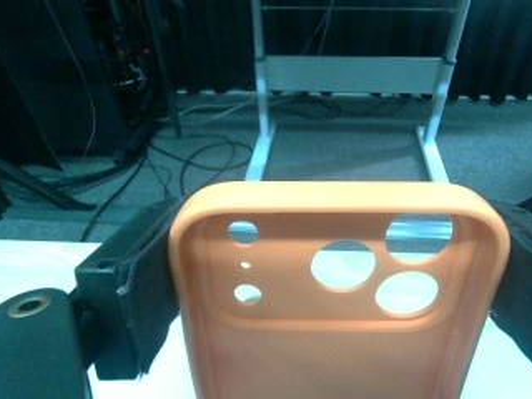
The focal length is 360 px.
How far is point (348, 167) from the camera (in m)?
1.563
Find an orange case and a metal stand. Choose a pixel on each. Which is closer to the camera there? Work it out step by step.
Orange case: at (306, 344), depth ~ 9.4 cm
Metal stand: at (369, 77), depth ~ 149.4 cm
Depths: 9.4 < 149.4
Closer to the camera: orange case
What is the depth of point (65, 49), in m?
1.158
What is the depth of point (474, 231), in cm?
8.0
